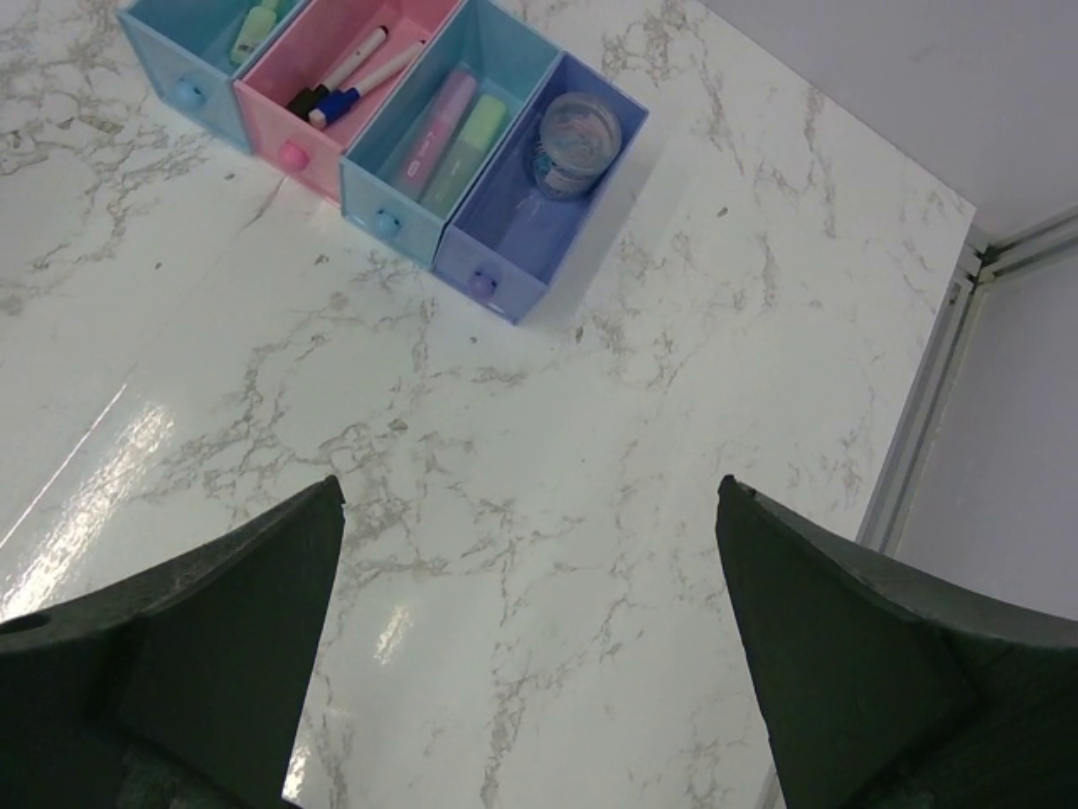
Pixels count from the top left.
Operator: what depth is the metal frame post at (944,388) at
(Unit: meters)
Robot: It's 0.609 meters away.
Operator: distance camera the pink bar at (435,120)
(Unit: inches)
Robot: I'd estimate 18.8 inches.
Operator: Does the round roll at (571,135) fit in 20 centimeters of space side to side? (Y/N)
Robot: Y
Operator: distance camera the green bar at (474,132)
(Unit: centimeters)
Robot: It's roughly 48.4 centimeters from the lens.
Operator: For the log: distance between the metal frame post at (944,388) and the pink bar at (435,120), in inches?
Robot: About 20.1 inches.
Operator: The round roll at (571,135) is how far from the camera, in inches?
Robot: I'd estimate 18.4 inches.
